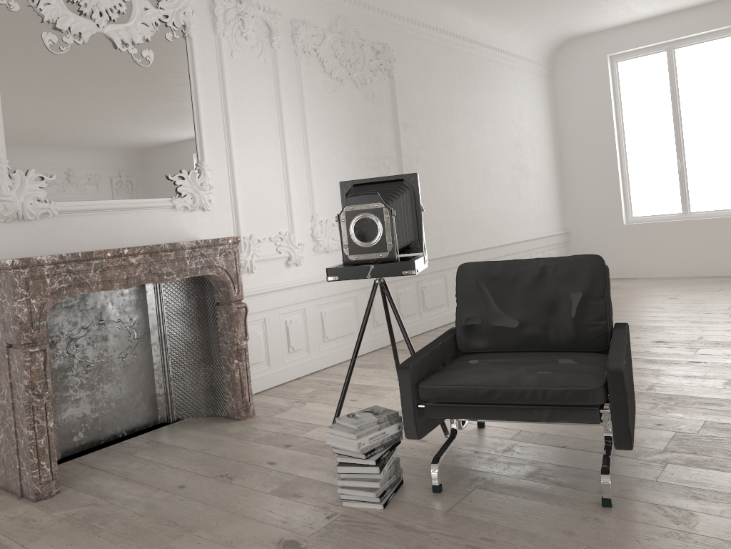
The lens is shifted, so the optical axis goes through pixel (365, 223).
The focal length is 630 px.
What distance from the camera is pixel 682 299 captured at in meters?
7.28

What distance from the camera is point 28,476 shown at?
324 cm

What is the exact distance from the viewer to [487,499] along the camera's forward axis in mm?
2741

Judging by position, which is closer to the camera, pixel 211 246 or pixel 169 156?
pixel 211 246

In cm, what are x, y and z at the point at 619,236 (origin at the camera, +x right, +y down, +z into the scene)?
(393, 19, 978)

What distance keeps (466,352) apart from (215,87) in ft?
9.29

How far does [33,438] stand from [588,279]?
9.74 feet

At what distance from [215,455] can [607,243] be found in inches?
310

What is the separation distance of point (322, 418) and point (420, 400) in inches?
55.5

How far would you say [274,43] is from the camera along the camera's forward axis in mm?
5346

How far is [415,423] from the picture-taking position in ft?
9.35

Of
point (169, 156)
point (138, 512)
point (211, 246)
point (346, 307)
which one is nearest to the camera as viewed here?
point (138, 512)

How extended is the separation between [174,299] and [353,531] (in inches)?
93.6

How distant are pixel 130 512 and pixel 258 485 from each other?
1.96ft

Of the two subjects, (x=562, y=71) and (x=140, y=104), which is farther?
(x=562, y=71)

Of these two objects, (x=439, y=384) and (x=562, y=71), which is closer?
(x=439, y=384)

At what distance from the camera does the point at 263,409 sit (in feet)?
14.7

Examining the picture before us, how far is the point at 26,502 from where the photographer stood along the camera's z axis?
127 inches

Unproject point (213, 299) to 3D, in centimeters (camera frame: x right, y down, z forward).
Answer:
(-105, 52, 435)

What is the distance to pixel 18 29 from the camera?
148 inches

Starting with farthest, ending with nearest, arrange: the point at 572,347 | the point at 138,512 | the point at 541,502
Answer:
the point at 572,347, the point at 138,512, the point at 541,502

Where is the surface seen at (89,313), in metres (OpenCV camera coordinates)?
(-1.78, 0.58, 4.07)

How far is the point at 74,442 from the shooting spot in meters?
3.93
